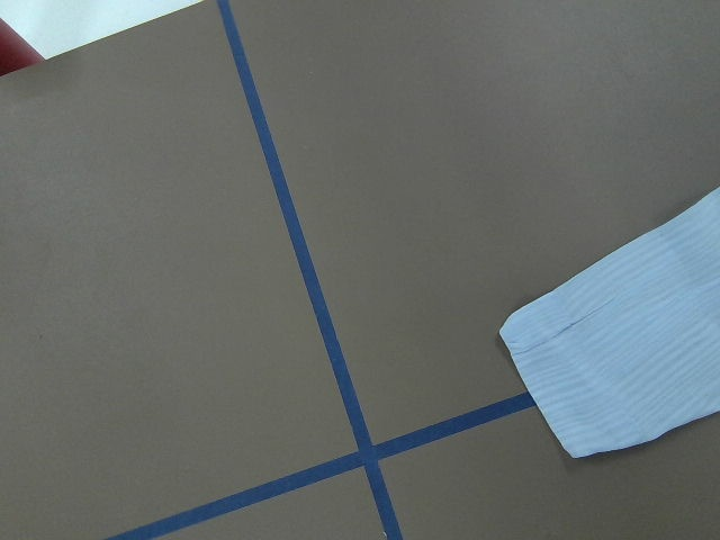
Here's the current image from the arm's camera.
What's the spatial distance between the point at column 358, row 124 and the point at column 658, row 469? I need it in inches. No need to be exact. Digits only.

13

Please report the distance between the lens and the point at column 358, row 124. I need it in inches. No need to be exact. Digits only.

16

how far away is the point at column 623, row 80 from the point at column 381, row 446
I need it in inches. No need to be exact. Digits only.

13

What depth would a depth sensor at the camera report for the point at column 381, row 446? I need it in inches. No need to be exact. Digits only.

14

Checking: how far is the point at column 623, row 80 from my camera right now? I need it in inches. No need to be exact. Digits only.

16

